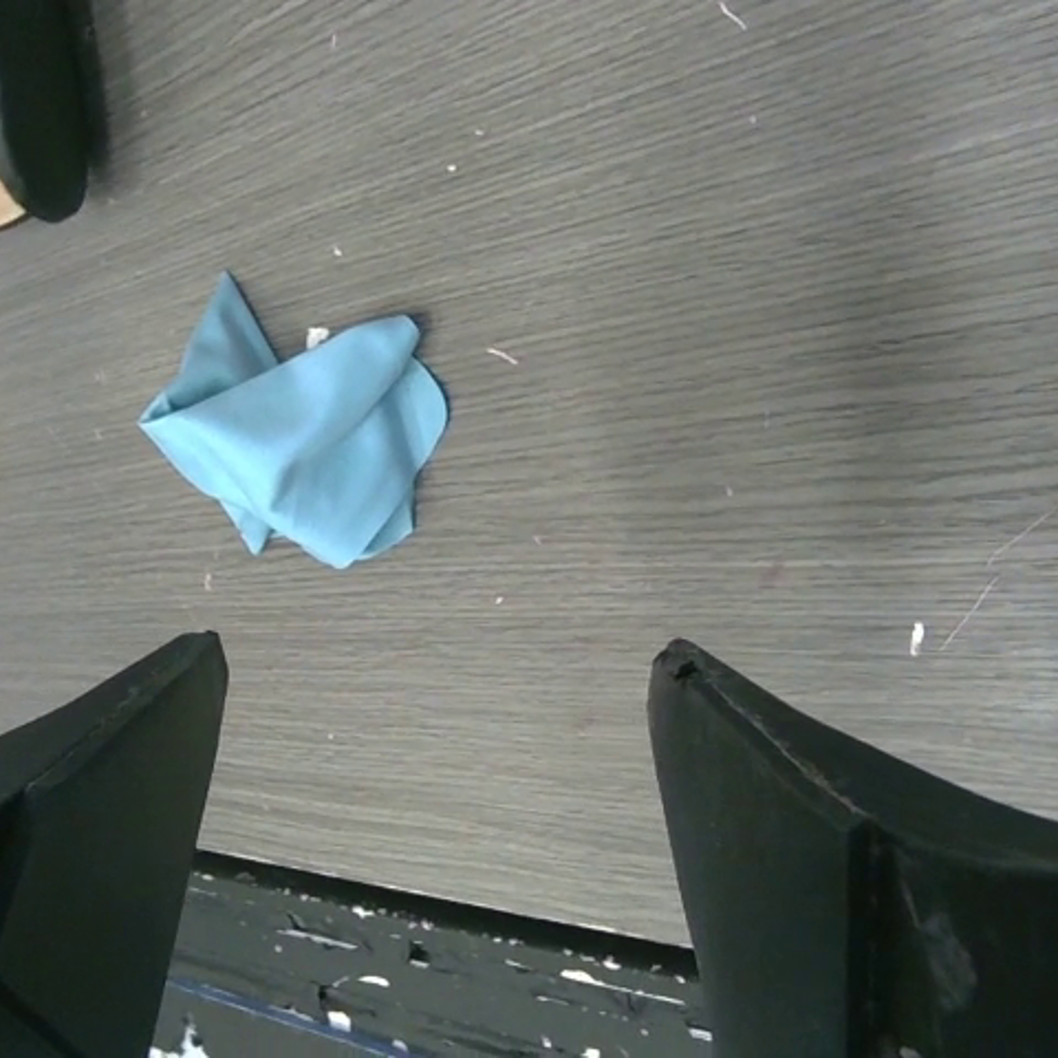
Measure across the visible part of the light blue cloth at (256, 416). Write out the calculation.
Real size: about 8.0 cm
Edge pixels: (161, 394), (429, 458)
Size in pixels = sqrt((429 - 161)^2 + (458 - 394)^2) = 276 px
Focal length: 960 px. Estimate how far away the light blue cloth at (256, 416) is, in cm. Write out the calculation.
Depth = focal length * real size / size in pixels = 960 * 8.0 / 276 = 27.8 cm
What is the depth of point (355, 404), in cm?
26.5
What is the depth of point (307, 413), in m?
0.26
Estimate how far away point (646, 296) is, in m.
0.23
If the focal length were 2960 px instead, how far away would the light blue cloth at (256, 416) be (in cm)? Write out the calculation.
Depth = focal length * real size / size in pixels = 2960 * 8.0 / 276 = 85.8 cm
